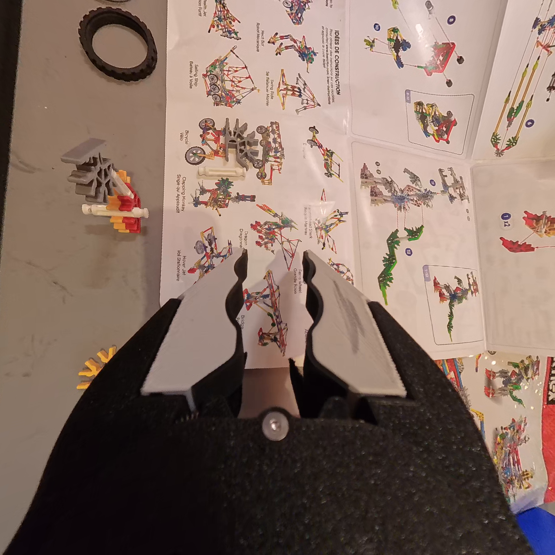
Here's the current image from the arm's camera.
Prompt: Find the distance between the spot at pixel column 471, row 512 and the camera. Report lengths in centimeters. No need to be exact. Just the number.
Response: 4

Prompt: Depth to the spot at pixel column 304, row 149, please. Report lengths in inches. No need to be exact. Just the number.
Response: 7

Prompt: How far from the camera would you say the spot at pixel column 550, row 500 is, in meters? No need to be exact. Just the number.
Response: 0.24

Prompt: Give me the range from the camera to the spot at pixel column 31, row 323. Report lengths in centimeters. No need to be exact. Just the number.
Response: 14

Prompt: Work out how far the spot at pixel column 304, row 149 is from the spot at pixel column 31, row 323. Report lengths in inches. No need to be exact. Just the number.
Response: 9

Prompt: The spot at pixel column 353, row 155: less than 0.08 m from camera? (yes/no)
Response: no

